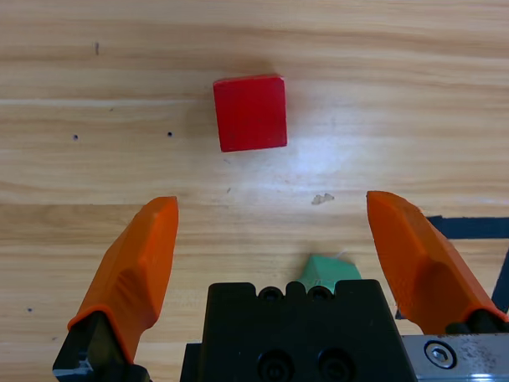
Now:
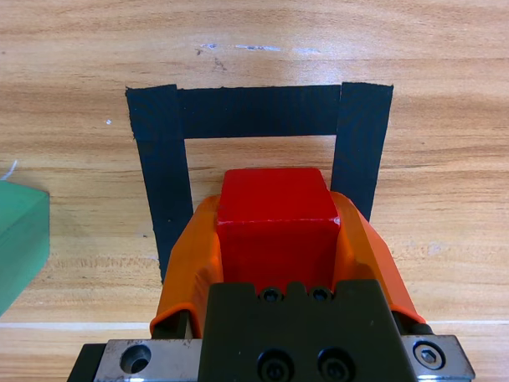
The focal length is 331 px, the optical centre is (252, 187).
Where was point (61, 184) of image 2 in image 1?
[364, 261]
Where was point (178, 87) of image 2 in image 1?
[442, 217]
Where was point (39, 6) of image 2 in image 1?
[392, 183]
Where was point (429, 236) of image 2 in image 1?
out of view
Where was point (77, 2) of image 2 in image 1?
[410, 181]
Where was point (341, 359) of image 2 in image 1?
on the gripper
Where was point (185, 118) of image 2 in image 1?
[440, 230]
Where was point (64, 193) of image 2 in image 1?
[364, 265]
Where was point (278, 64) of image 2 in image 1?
[491, 208]
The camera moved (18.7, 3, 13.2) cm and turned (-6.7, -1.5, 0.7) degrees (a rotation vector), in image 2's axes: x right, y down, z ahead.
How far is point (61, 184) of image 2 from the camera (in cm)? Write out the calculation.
In image 1: (364, 261)
Lens distortion: small
Without the rotation = (364, 261) rotated by (6.7, 1.5, -0.7) degrees = (372, 220)
Disparity in x = 372 - 61 = 311 px
Pixels from centre = 372 - 252 = 120 px
Depth = (focal length * move right - pixels from centre * move ahead) / disparity = (331 * 18.7 - 120 * 13.2) / 311 = (6189.7 - 1584) / 311 = 4605.7 / 311 = 14.8 cm
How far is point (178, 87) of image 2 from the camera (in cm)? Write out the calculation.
In image 1: (442, 217)
Lens distortion: small
Without the rotation = (442, 217) rotated by (6.7, 1.5, -0.7) degrees = (453, 176)
Disparity in x = 453 - 178 = 275 px
Pixels from centre = 453 - 252 = 201 px
Depth = (focal length * move right - pixels from centre * move ahead) / disparity = (331 * 18.7 - 201 * 13.2) / 275 = (6189.7 - 2653.2) / 275 = 3536.5 / 275 = 12.9 cm
